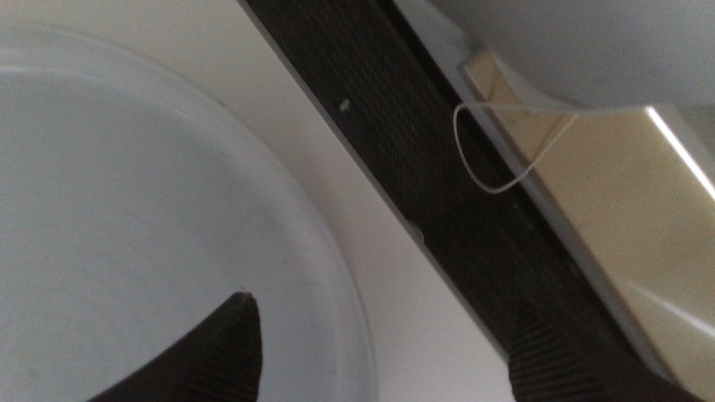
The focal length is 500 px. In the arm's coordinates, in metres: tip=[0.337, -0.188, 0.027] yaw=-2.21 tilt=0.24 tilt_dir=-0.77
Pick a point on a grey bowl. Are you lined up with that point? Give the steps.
Grey bowl: pixel (133, 223)
Going straight down, the gripper lands at: (374, 306)
Error right in the picture: about -0.069 m
Error up in the picture: about 0.024 m
Picture right, in the arm's axes = (cos(yaw), sin(yaw)) = (cos(-2.21), sin(-2.21)) = (-0.597, -0.803)
Picture up, in the arm's axes = (-sin(yaw), cos(yaw)) = (0.803, -0.597)
Move = error right * picture right + error up * picture up = -0.069 * (-0.597, -0.803) + 0.024 * (0.803, -0.597) = (0.060, 0.041) m
New position = tip + move = (0.337, -0.188) + (0.060, 0.041) = (0.397, -0.147) m
Distance to move = sqrt(0.060^2 + 0.041^2) = 0.073 m
Lined up (within 0.02 m)? 0.073 >= 0.02, so no
